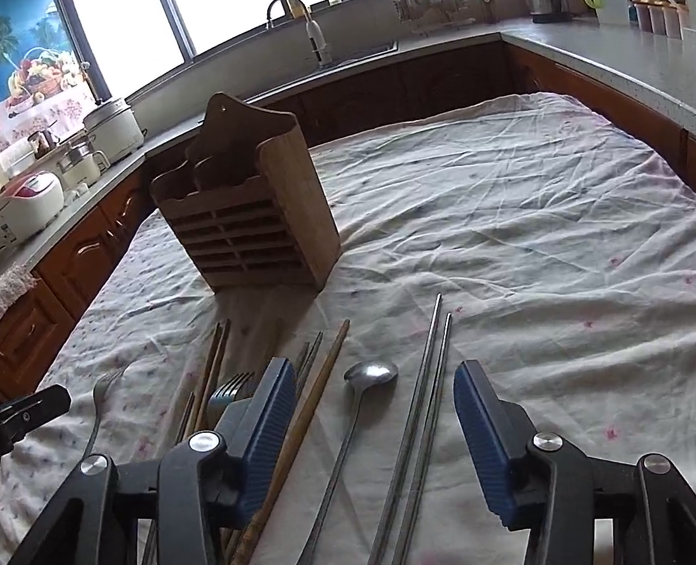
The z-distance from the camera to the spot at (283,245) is 33.1 centimetres.
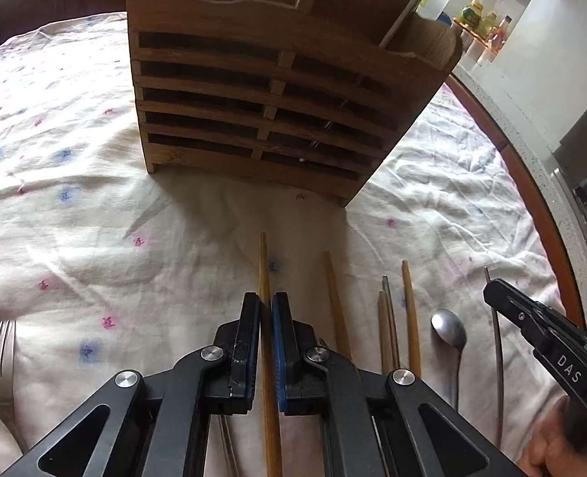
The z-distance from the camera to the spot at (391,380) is 6.5 centimetres.
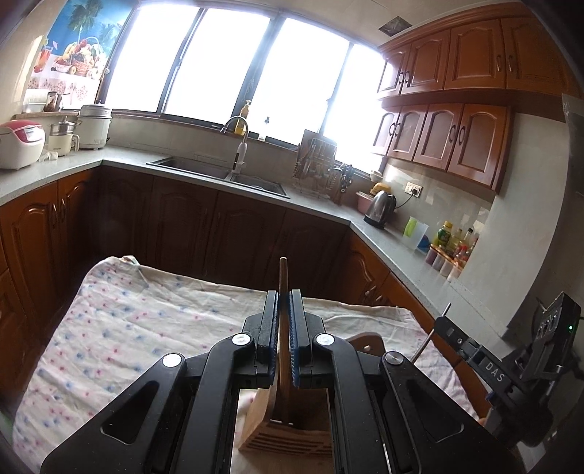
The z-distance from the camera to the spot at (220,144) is 147.6 centimetres.
